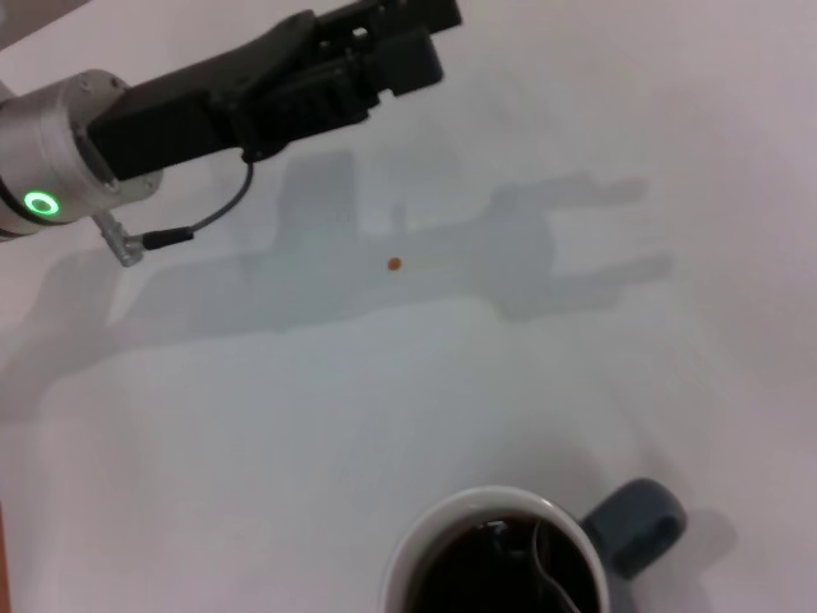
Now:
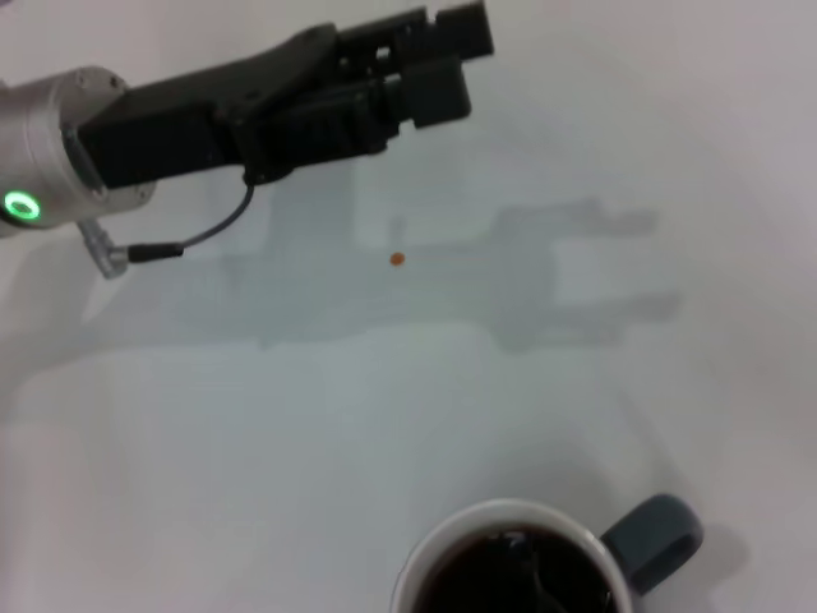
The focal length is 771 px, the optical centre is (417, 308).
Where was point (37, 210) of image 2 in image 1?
[55, 206]
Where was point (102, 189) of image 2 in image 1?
[114, 182]
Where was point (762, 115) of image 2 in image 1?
[763, 85]
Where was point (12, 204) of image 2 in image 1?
[32, 203]
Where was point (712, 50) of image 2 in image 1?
[713, 23]
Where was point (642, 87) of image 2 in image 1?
[644, 64]
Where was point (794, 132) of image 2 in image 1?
[794, 100]
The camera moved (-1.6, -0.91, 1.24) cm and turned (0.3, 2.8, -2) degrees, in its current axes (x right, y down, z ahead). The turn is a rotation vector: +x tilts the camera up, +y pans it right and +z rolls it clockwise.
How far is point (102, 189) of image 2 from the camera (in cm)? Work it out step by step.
Same point in image 1: (114, 182)
Lens distortion: small
Corrected for the turn = (114, 182) rotated by (-0.3, -2.8, 2) degrees = (75, 172)
Shift in x = 75 - 102 = -27 px
Pixels from centre = 75 - 417 = -342 px
Depth = (focal length × move right - pixels from centre × move ahead) / shift = (771 × (-1.6) - (-342) × 1.24) / (-27) = (-1233.6 - (-424.08)) / (-27) = -809.52 / (-27) = 30.0 cm
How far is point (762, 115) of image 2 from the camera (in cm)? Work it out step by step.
Same point in image 1: (763, 85)
Lens distortion: small
Corrected for the turn = (763, 85) rotated by (-0.3, -2.8, 2) degrees = (725, 105)
Shift in x = 725 - 762 = -37 px
Pixels from centre = 725 - 417 = 308 px
Depth = (focal length × move right - pixels from centre × move ahead) / shift = (771 × (-1.6) - 308 × 1.24) / (-37) = (-1233.6 - 381.92) / (-37) = -1615.52 / (-37) = 43.7 cm
